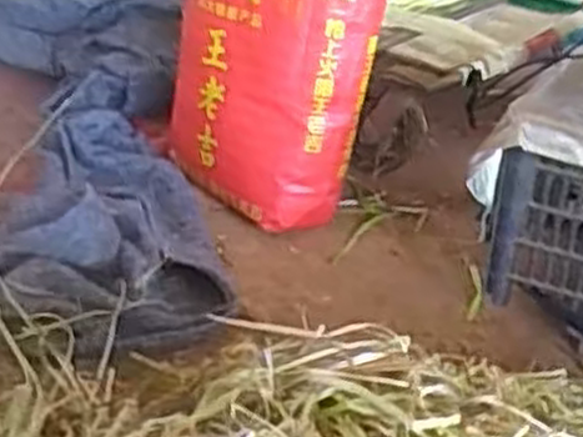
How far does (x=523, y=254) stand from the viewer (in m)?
1.159

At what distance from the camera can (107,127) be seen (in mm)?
1482

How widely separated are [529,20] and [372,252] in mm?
825

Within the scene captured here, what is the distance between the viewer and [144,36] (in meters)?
1.739

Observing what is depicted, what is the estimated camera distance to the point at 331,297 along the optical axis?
1.257 meters

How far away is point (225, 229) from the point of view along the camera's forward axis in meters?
1.378

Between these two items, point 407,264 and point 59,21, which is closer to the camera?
point 407,264

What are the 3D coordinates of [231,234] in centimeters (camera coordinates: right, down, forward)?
(-8.1, 2.1, 136.9)

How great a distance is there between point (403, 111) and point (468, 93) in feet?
0.591

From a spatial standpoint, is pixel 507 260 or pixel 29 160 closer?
pixel 507 260

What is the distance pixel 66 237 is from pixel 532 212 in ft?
1.816

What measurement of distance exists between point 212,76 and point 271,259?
0.261 m

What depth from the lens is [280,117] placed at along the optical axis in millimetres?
1311

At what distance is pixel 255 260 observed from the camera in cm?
132.1

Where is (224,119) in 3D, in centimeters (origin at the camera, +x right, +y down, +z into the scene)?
(-9.2, -13.9, 137.0)

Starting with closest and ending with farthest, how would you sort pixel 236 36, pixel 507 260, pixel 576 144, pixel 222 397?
pixel 222 397, pixel 576 144, pixel 507 260, pixel 236 36

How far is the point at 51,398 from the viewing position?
3.364 ft

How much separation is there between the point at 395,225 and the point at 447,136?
328mm

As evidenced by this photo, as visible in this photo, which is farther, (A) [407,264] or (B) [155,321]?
(A) [407,264]

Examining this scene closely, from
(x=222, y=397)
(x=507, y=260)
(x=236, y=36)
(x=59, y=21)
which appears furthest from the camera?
(x=59, y=21)

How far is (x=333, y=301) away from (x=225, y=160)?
273 millimetres

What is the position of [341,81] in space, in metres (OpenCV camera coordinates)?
(0.067, -0.181, 1.285)

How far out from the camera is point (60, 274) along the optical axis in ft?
3.804
